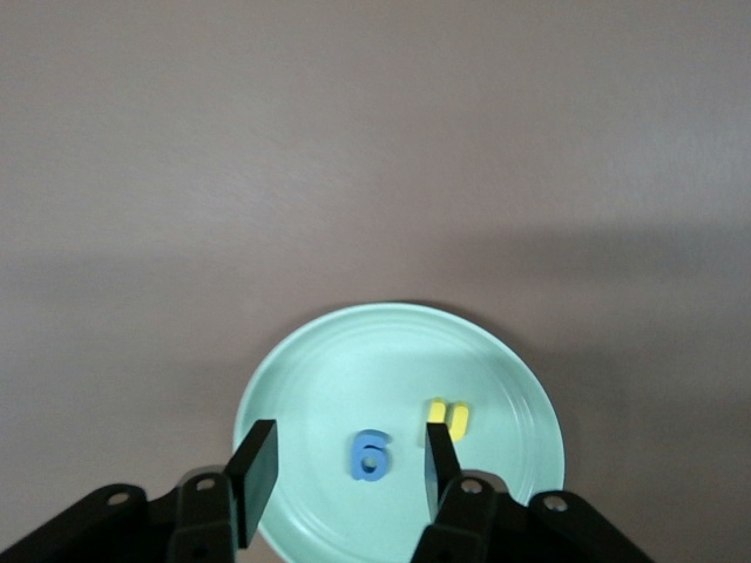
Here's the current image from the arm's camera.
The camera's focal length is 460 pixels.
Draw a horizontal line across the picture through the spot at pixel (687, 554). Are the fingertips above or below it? Above.
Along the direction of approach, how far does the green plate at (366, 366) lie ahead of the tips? 0.127 m forward.
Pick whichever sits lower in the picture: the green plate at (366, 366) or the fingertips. The fingertips.
